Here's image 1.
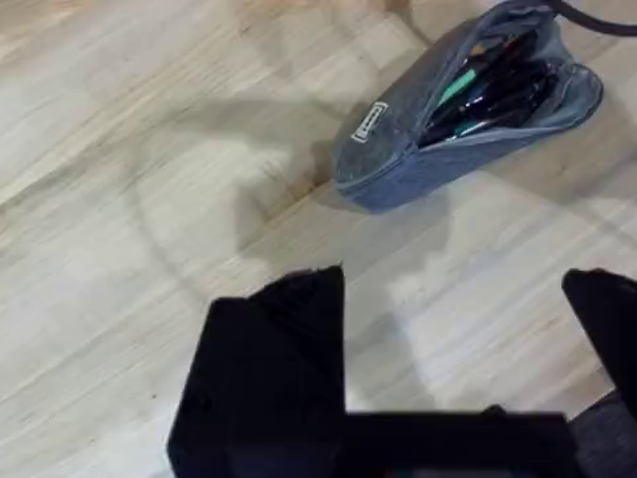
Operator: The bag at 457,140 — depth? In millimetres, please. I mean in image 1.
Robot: about 359 millimetres
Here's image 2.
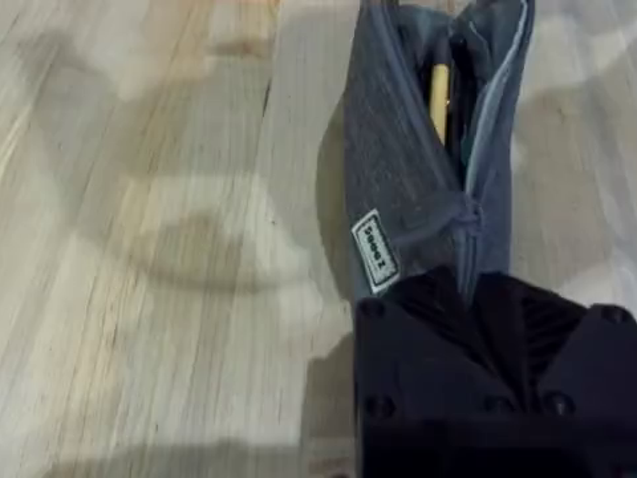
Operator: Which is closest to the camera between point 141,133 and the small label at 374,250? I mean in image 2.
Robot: the small label at 374,250
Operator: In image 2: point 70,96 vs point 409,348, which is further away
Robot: point 70,96
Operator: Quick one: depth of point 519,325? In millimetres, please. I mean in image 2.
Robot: about 154 millimetres
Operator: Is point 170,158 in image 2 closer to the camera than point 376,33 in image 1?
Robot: yes
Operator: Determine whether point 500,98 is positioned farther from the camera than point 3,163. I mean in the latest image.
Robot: no
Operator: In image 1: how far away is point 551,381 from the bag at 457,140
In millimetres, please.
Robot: about 297 millimetres
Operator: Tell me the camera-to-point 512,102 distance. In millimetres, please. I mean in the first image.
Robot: about 419 millimetres
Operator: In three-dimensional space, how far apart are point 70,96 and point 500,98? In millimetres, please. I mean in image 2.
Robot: about 255 millimetres
